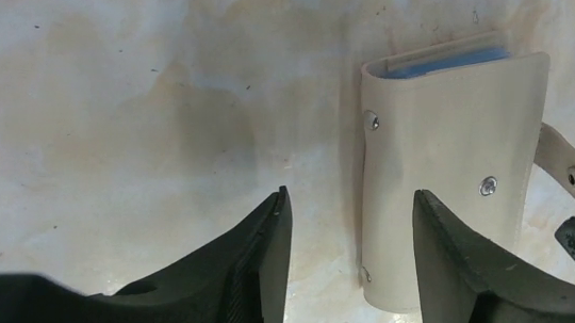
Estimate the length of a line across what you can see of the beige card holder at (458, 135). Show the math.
Real span ≈ 8.0 cm
Edge pixels: (364, 193), (567, 144)
Span in pixels = sqrt((567 - 364)^2 + (193 - 144)^2) = 209 px
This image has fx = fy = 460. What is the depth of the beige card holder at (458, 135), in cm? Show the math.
Depth = focal length * real span / span in pixels = 460 * 8.0 / 209 = 17.6 cm
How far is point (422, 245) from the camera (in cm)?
12.2
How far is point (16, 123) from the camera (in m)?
0.117
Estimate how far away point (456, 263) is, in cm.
8.7
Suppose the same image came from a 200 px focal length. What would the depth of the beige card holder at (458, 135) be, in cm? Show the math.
Depth = focal length * real span / span in pixels = 200 * 8.0 / 209 = 7.7 cm
